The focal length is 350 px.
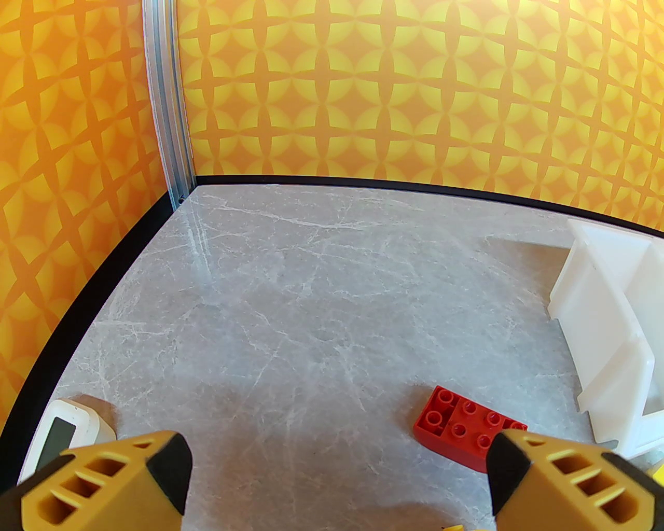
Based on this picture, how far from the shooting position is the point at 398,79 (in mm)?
357

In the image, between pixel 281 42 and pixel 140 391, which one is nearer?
pixel 140 391

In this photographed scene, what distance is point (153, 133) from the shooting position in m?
0.382

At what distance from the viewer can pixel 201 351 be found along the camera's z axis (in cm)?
23.2

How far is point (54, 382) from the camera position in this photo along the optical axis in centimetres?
20.6

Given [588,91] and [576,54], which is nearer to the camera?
[576,54]

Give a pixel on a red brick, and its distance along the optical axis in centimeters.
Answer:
(470, 430), 16.7 centimeters

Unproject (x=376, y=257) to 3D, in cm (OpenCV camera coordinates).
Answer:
(4.2, -1.9, 31.2)

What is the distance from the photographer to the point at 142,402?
0.643ft

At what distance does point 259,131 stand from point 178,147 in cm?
11.2

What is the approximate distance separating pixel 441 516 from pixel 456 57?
43.8cm

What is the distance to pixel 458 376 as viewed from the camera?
215 mm

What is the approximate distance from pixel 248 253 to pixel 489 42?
0.371 meters

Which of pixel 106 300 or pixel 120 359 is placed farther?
pixel 106 300

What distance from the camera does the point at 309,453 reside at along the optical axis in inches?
7.00

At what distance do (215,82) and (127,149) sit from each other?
141 mm

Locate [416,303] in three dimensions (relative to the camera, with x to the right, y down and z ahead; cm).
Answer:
(6.8, 2.0, 26.7)

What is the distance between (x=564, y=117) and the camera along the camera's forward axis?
340 mm
